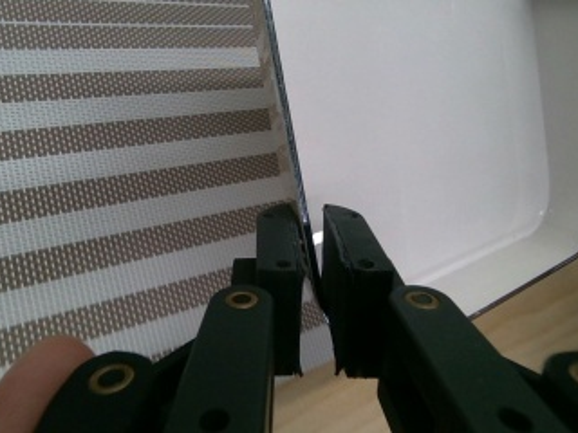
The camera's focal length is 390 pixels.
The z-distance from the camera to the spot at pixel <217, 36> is 7.3 inches.
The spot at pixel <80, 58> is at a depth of 6.1 inches.
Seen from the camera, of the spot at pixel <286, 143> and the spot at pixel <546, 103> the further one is the spot at pixel <546, 103>.
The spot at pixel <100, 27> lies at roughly 6.4 inches from the camera.
